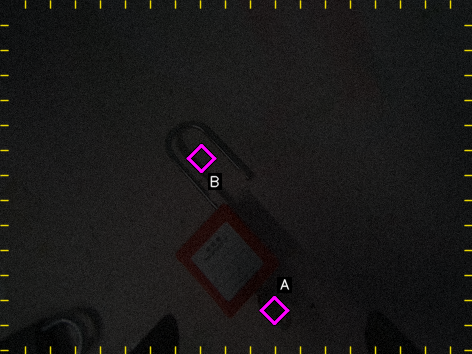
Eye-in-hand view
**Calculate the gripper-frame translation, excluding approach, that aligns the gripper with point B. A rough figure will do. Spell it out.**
Four centimetres to the left, three centimetres up.

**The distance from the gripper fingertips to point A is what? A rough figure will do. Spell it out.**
Six centimetres.

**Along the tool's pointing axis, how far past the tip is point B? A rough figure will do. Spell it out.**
Nine centimetres.

